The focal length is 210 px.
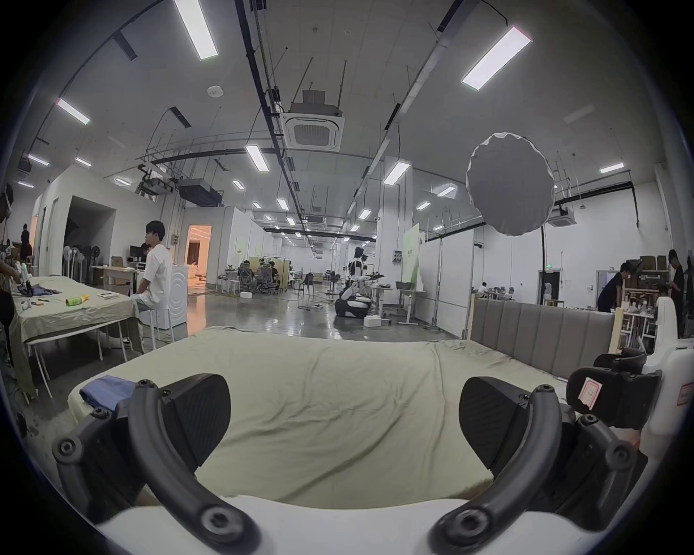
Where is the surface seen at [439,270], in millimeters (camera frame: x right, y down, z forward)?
(1820, -164, 3777)

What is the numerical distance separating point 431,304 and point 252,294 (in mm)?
5594

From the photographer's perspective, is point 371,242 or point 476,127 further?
point 371,242

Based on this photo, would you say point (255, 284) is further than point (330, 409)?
Yes

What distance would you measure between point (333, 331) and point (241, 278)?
14.948 feet

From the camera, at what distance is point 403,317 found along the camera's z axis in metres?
4.931

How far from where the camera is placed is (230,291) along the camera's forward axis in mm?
6090

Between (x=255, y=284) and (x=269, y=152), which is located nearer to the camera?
(x=269, y=152)

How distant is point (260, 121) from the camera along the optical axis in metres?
4.402

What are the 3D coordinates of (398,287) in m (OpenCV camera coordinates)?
(1.073, 0.197, 4.227)

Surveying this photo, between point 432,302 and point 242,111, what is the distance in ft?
22.727

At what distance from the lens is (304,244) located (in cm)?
844.1

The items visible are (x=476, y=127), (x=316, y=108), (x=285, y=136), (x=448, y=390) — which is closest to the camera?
(x=448, y=390)

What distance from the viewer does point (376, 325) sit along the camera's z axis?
3803 millimetres

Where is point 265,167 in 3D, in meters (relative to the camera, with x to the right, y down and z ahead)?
(-2.059, -2.809, 4.473)

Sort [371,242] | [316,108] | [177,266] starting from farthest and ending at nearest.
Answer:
[371,242] → [316,108] → [177,266]

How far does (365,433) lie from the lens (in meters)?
0.448

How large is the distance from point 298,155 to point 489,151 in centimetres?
732.1

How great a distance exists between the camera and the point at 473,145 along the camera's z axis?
472.5 centimetres

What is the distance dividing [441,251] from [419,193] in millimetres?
6027

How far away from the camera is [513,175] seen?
1.081 metres

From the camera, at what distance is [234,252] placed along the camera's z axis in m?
6.942

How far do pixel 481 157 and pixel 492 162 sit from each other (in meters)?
0.107
